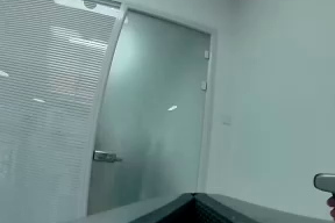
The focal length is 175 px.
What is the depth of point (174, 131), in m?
1.407
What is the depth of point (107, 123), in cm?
122.6
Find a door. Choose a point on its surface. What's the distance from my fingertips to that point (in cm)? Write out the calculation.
Where the fingertips would meet: pixel (199, 191), depth ≈ 11.0 cm
Door: pixel (151, 117), depth ≈ 135.3 cm
Ahead = object depth − fingertip depth = 135.3 − 11.0 = 124.3 cm
Right of the fingertips ≈ -28.5 cm
Down from the fingertips ≈ 0.3 cm
Straight-line distance = √(ahead² + right² + down²) = √(124.3² + (-28.5)² + 0.3²) = 127.5 cm
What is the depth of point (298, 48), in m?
1.038
